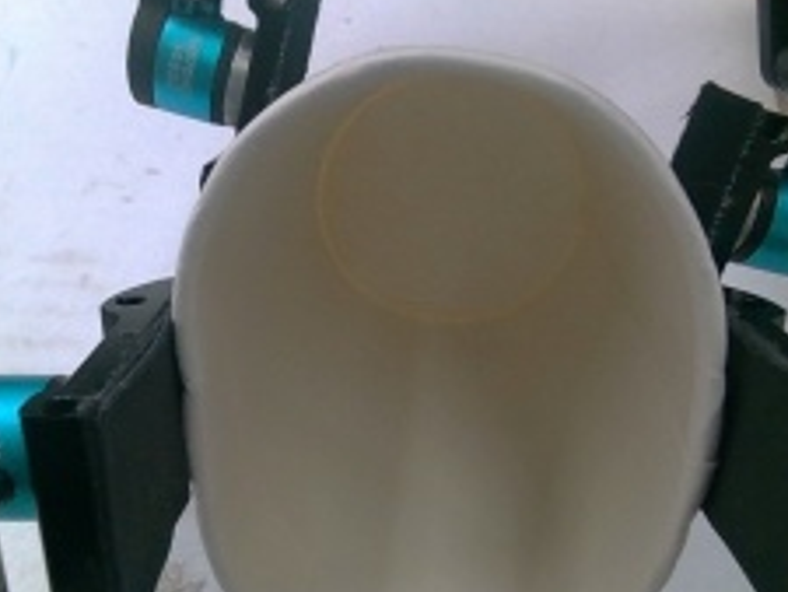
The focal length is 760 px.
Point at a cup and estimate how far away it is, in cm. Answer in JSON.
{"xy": [450, 310], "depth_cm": 14.1}
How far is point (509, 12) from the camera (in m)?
0.319
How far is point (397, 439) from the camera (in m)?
0.118
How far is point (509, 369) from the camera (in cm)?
12.6
